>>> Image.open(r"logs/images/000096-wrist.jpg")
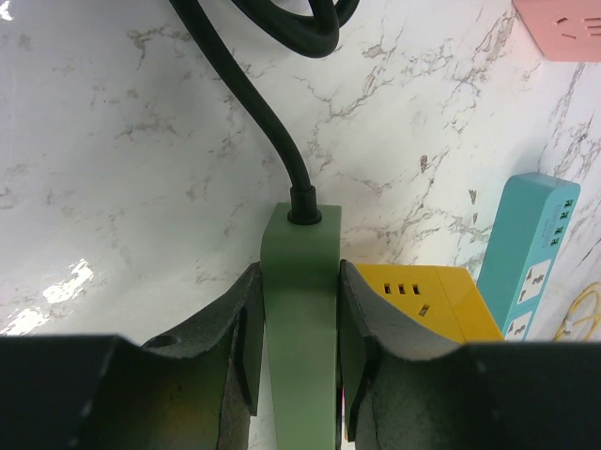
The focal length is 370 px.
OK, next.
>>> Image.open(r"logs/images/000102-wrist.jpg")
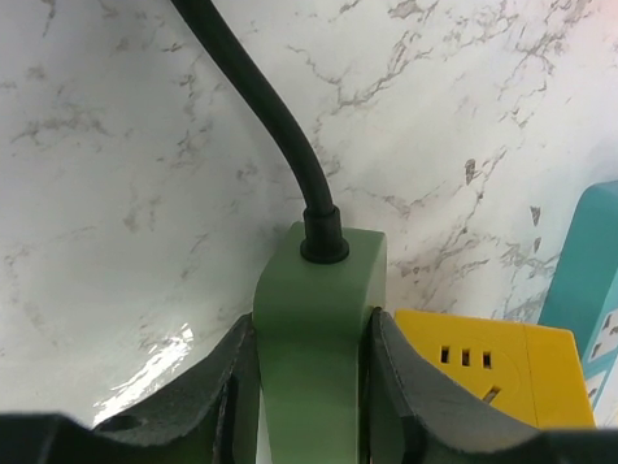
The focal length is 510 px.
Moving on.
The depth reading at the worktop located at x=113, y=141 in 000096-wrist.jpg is 4.9 inches.
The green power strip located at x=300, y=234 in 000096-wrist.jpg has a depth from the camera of 5.2 inches.
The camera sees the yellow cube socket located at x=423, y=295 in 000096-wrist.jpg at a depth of 6.3 inches.
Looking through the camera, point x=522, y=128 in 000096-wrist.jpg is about 10.0 inches away.
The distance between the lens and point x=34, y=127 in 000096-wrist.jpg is 4.4 inches.
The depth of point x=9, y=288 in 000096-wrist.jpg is 4.8 inches.
